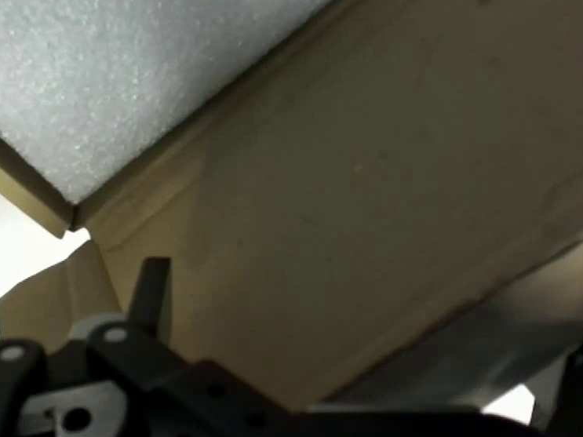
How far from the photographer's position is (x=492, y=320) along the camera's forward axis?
0.119 meters

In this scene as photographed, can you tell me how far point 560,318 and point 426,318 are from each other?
2.6cm

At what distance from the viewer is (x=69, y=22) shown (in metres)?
0.166

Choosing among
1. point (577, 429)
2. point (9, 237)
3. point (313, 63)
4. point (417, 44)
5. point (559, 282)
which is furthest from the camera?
point (9, 237)

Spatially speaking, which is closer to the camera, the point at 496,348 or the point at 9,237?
the point at 496,348

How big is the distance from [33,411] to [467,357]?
85 millimetres

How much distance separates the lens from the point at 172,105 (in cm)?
19.4

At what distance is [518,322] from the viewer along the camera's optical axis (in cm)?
12.0

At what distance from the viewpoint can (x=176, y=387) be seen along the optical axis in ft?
0.294

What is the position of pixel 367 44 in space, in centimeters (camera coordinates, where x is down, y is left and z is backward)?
(-5.1, -2.2, -17.2)

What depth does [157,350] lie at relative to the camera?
107 mm

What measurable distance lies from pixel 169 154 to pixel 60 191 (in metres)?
0.043

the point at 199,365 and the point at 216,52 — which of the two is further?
the point at 216,52

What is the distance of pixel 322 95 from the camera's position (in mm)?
171

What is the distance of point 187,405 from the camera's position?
86 mm

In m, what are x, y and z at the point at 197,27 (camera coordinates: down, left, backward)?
(-0.061, 0.030, -0.181)

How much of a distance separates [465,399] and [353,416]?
43 millimetres

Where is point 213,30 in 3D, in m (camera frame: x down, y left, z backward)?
(-0.061, 0.025, -0.184)

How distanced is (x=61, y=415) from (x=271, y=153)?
93 mm

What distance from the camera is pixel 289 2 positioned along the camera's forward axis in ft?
0.613

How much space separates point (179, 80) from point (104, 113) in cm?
2.7

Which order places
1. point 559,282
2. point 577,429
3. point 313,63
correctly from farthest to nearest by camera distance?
point 313,63 → point 559,282 → point 577,429
